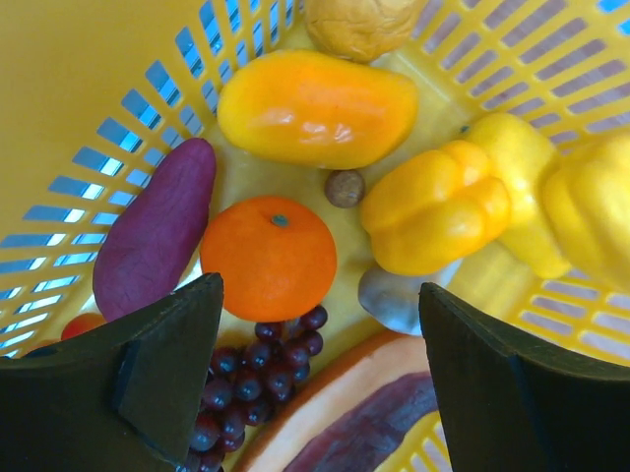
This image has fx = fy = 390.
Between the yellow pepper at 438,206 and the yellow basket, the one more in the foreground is the yellow basket.
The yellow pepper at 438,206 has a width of 8 cm.
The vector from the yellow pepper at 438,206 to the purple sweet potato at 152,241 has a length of 15 cm.
